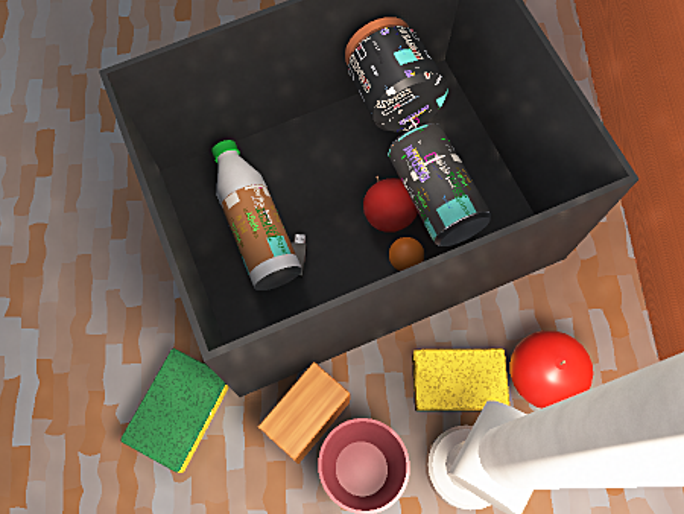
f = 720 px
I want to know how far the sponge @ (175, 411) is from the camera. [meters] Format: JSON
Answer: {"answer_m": 0.757}
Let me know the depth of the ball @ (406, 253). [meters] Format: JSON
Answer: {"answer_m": 0.798}
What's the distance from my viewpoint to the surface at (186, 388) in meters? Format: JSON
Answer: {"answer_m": 0.764}
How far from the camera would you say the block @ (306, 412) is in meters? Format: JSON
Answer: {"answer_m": 0.711}
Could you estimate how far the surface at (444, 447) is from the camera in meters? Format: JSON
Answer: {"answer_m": 0.741}
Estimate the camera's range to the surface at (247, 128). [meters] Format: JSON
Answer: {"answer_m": 0.868}
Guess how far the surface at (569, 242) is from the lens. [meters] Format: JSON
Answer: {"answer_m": 0.761}
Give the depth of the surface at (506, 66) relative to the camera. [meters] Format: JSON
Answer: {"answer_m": 0.764}
